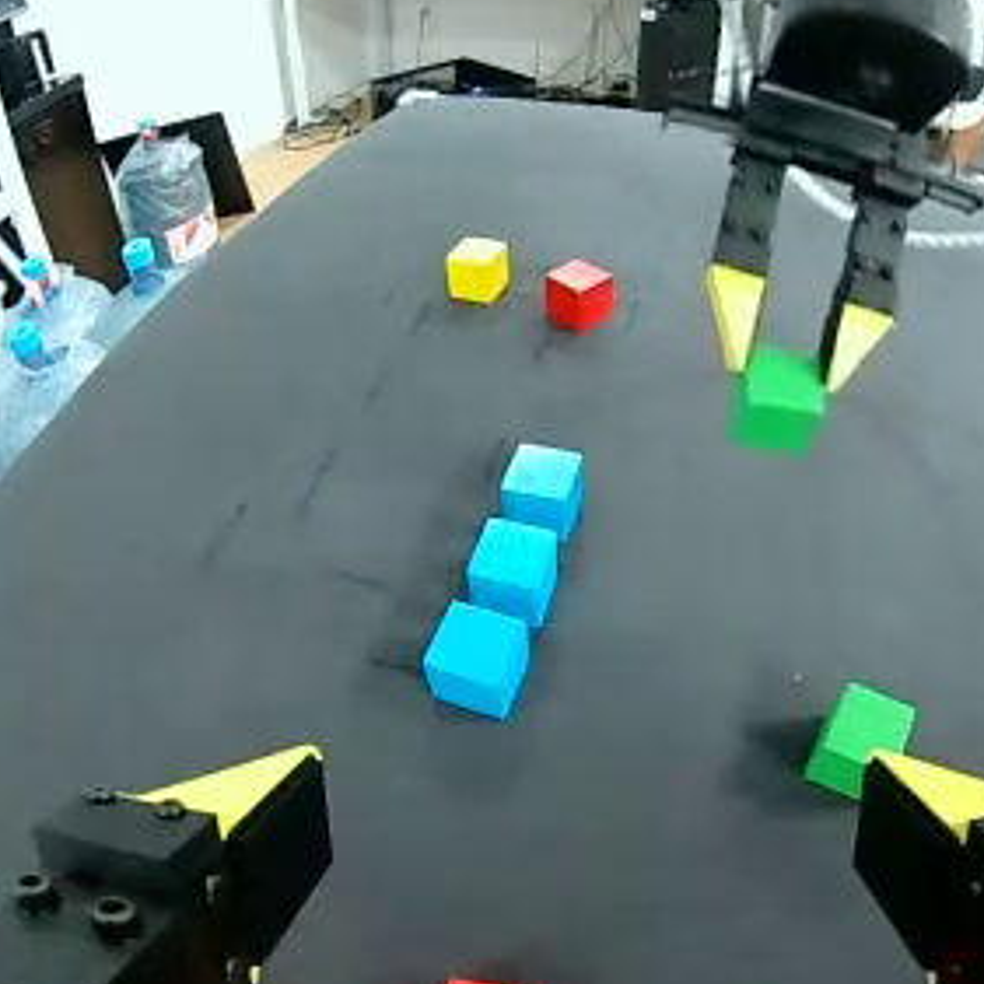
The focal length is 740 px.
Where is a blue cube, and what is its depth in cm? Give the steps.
Location: (544, 484)
Opposite edges: (502, 480), (584, 500)
Size in the image = √((584 - 502)² + (500 - 480)²) = 84 px
Actual size ≈ 3.7 cm
Distance from the camera = focal length · actual size / size in the image = 740 · 3.7 / 84 = 32.6 cm
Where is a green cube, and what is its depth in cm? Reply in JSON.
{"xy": [873, 723], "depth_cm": 24.5}
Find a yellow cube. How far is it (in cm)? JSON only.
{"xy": [474, 264], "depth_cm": 44.4}
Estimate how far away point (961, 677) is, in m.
0.290
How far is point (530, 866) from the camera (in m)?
0.237
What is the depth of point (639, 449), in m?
0.379
